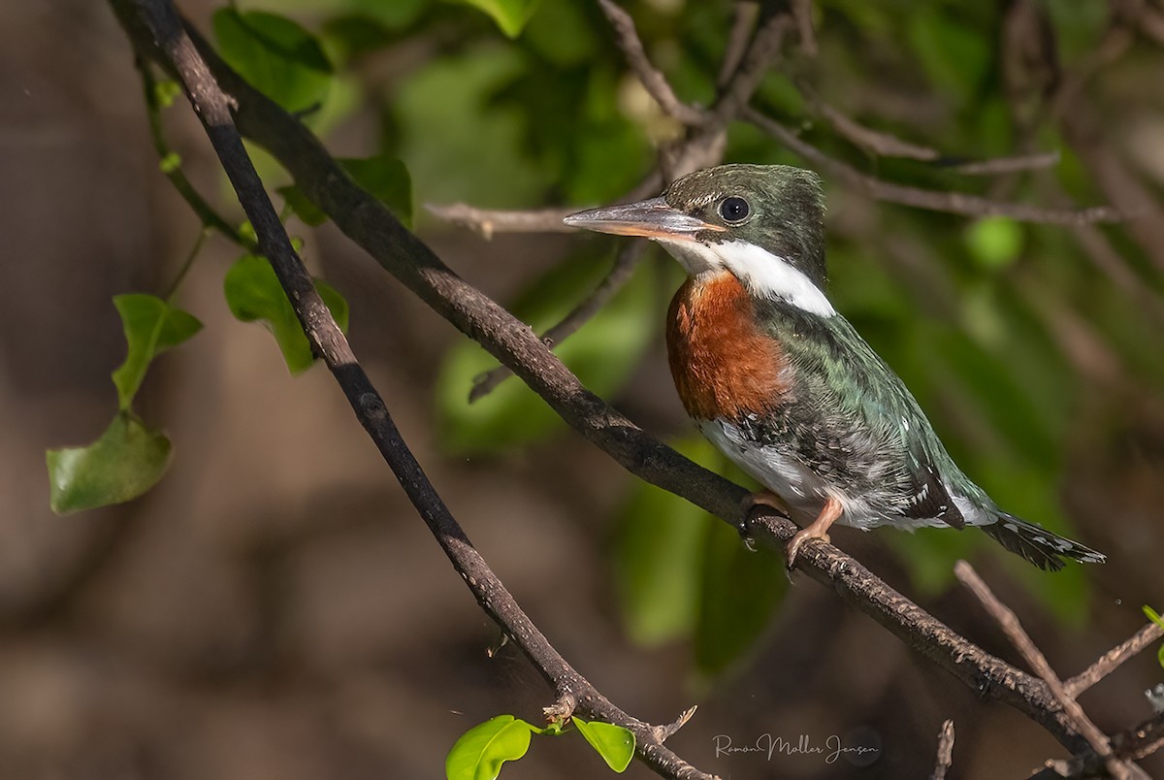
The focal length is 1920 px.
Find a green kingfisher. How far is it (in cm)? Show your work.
Pixel: (798, 366)
Endpoints: (663, 193), (1041, 566)
Apparent size = √((1041 - 663)² + (566 - 193)²) = 531 px
Physical size ≈ 15.8 cm
Depth = focal length · physical size / apparent size = 1920 · 15.8 / 531 = 57.1 cm
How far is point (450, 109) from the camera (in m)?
0.73
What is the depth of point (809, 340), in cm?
56.4
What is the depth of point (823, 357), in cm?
56.2
